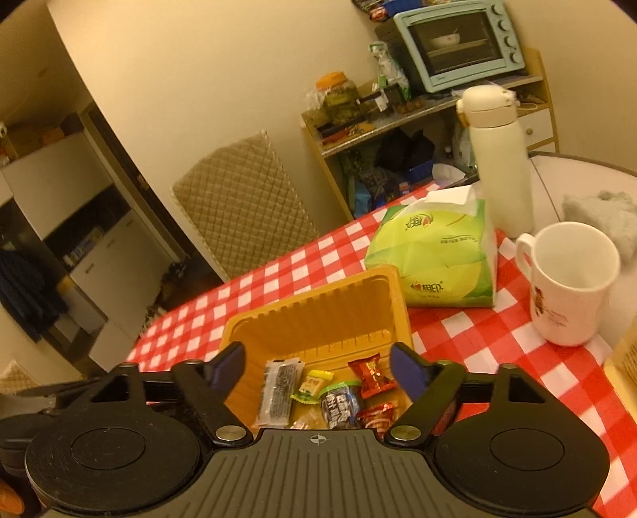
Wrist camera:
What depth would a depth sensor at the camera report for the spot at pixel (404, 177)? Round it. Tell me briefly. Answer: Depth: 106cm.
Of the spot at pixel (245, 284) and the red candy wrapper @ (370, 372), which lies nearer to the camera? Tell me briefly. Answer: Should be the red candy wrapper @ (370, 372).
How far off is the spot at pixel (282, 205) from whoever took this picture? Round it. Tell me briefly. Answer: About 109cm from the camera.
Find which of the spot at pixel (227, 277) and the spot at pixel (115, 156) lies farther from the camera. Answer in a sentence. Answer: My answer is the spot at pixel (115, 156).
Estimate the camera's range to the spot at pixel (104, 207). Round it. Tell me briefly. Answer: 239cm from the camera.
